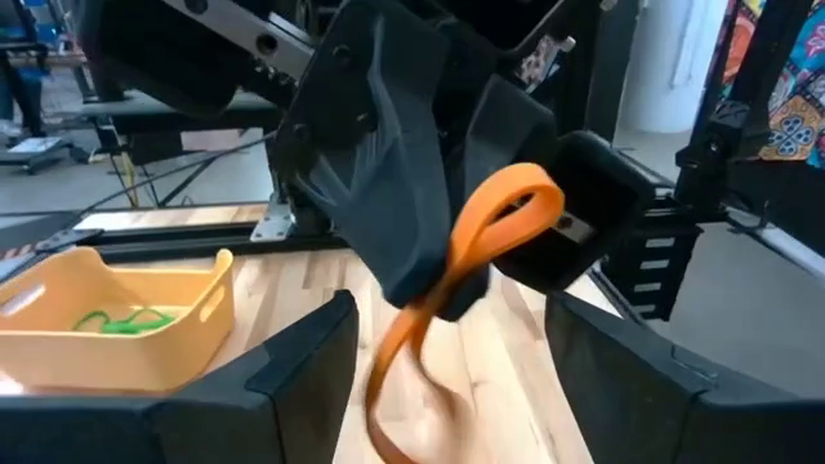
- remaining gripper advance to the orange basket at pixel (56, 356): 19.2 centimetres.
- sideways move to the orange basket: Left 31.1 centimetres.
- vertical error from the gripper's centerline to the orange basket, wrist view: Down 15.7 centimetres.
